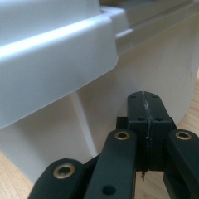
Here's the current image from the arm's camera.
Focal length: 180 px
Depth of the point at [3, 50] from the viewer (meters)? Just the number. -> 0.049
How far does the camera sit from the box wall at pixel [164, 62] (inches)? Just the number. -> 4.3
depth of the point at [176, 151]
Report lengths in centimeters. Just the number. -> 6.0
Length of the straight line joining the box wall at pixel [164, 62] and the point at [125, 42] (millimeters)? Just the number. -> 47
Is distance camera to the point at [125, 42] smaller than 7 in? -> yes
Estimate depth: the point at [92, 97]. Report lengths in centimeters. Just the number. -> 7.8
